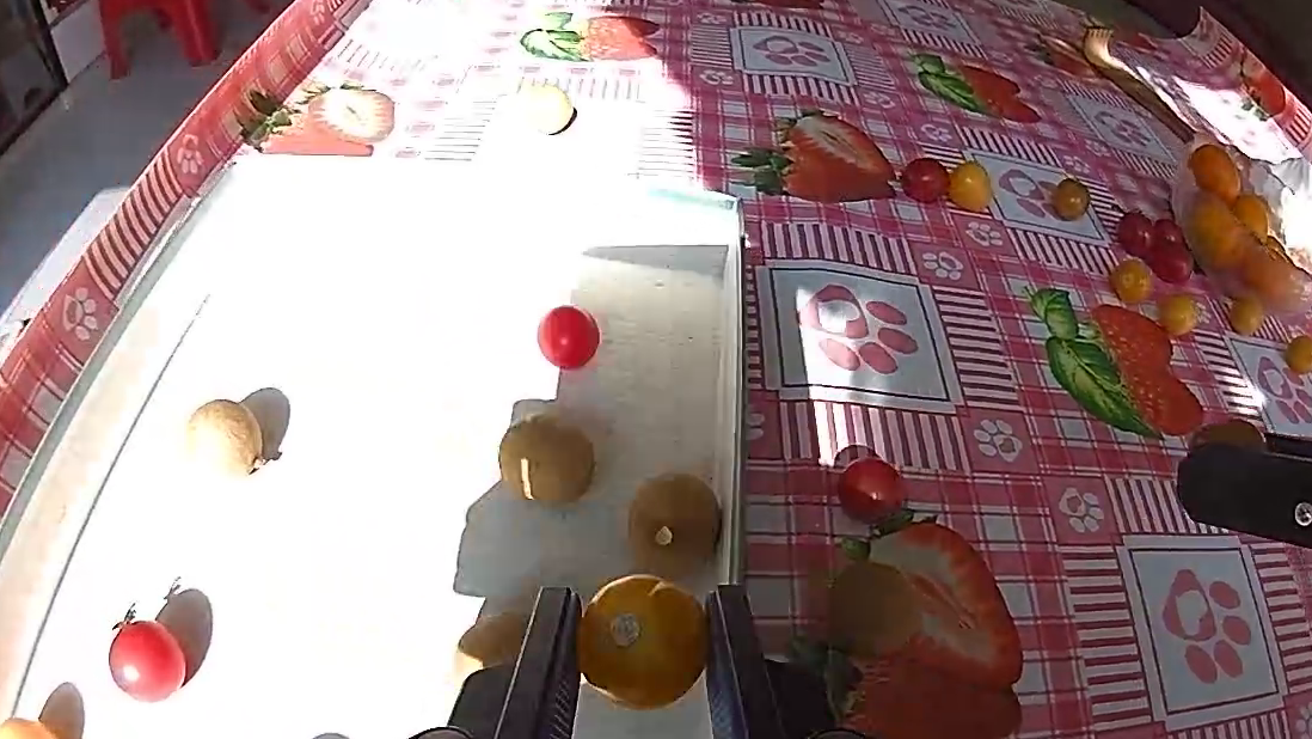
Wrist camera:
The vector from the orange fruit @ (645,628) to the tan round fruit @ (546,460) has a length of 0.099m.
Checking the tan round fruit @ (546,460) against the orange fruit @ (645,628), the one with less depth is the orange fruit.
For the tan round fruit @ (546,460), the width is 0.027m.
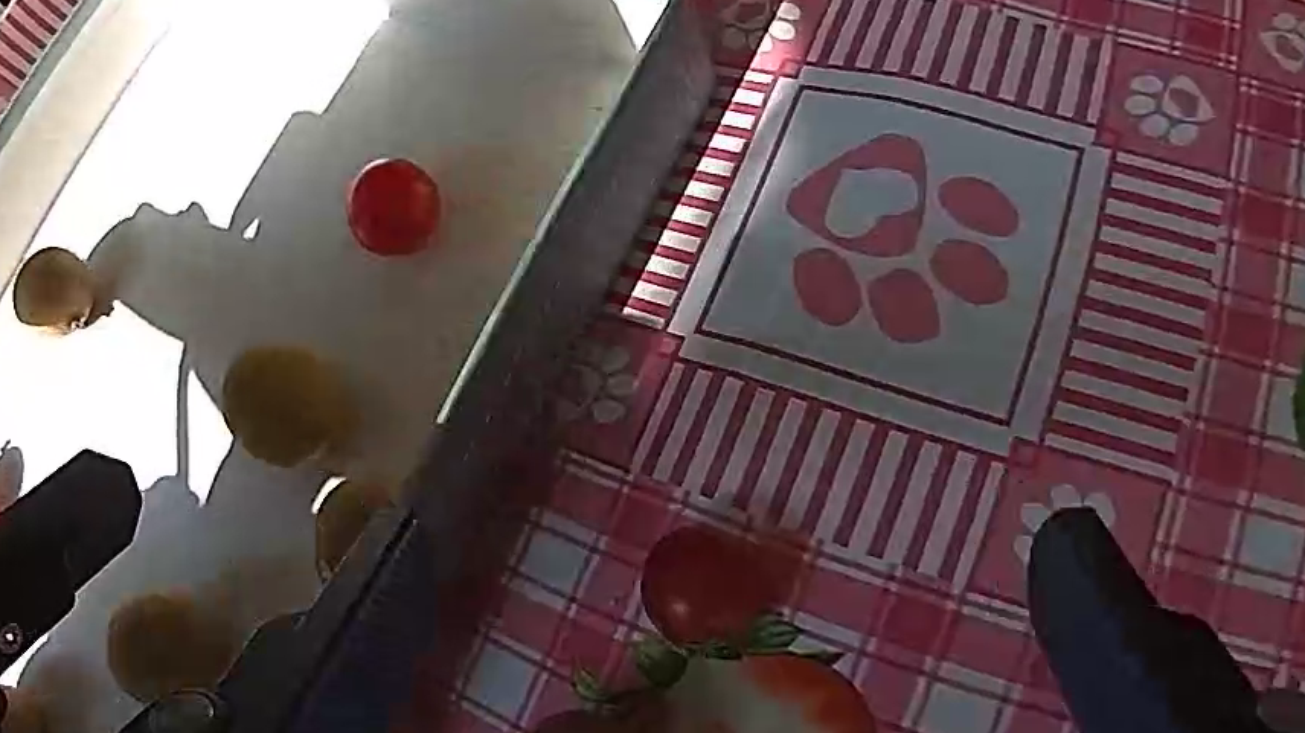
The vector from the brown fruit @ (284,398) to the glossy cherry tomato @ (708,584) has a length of 0.094m.
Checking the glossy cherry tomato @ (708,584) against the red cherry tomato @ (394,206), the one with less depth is the glossy cherry tomato.
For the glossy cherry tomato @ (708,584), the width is 0.023m.
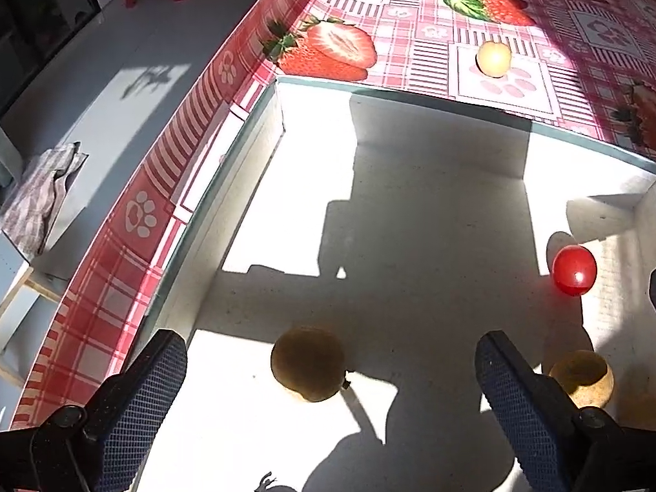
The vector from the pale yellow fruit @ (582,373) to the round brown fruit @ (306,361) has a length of 0.097m.
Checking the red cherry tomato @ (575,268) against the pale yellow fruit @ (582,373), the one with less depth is the pale yellow fruit.
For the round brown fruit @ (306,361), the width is 0.024m.
